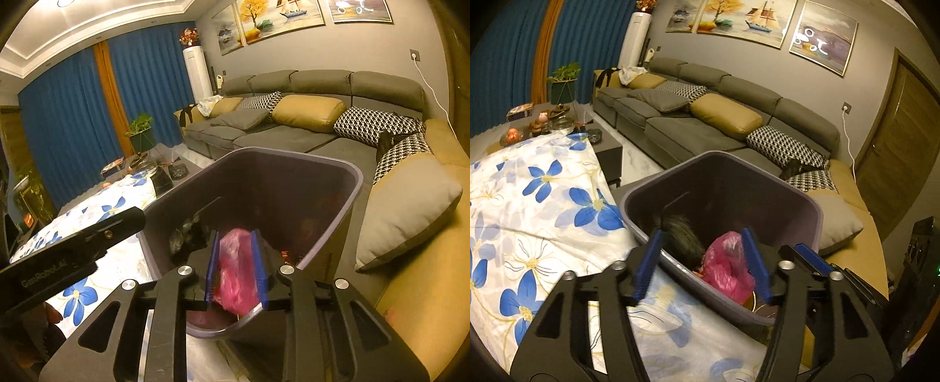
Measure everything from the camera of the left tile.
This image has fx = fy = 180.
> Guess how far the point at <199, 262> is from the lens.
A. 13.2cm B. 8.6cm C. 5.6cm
B. 8.6cm
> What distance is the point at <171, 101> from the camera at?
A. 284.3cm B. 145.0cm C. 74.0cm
A. 284.3cm
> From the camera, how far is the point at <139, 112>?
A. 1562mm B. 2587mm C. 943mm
B. 2587mm
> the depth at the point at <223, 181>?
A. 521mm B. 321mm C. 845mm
B. 321mm
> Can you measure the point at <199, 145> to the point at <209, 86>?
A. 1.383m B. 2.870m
A. 1.383m
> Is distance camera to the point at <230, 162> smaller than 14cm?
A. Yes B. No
B. No
